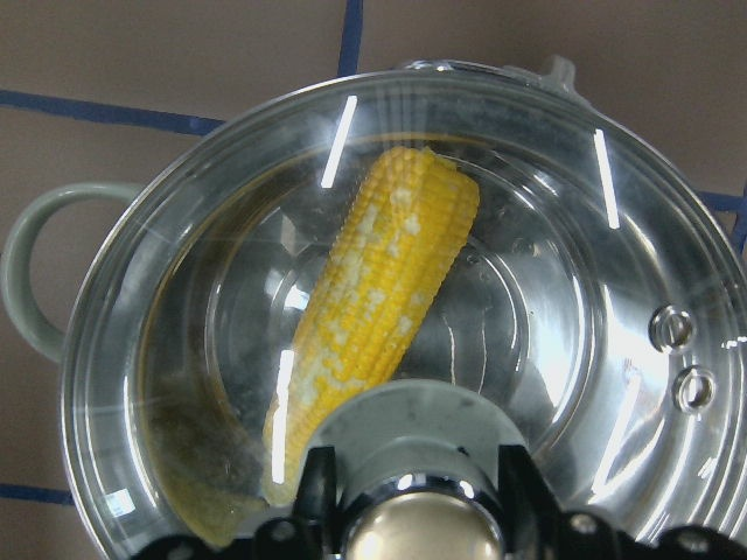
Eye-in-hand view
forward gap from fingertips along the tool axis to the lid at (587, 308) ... 10.1 cm
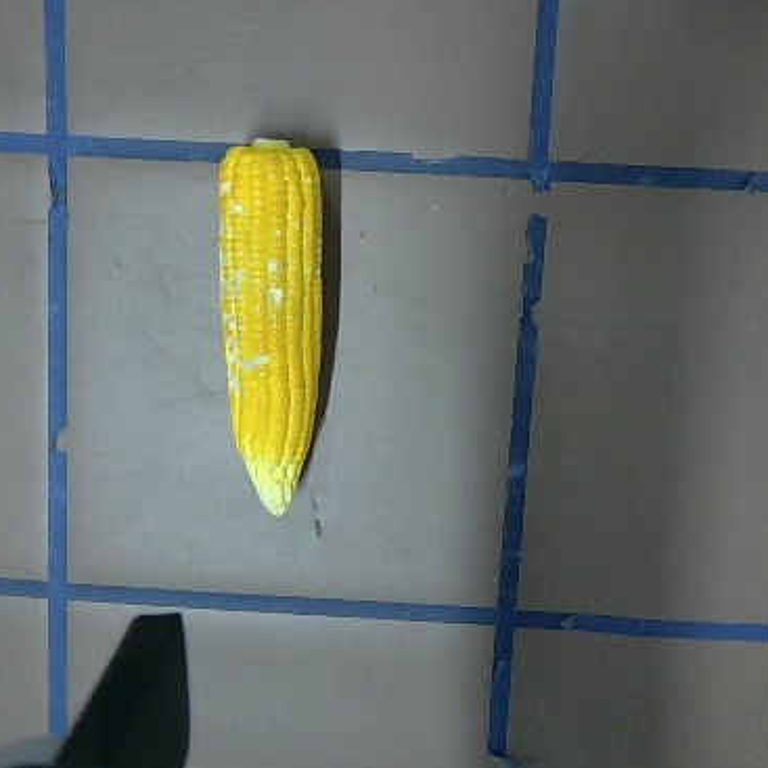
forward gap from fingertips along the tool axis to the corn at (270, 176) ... 30.0 cm
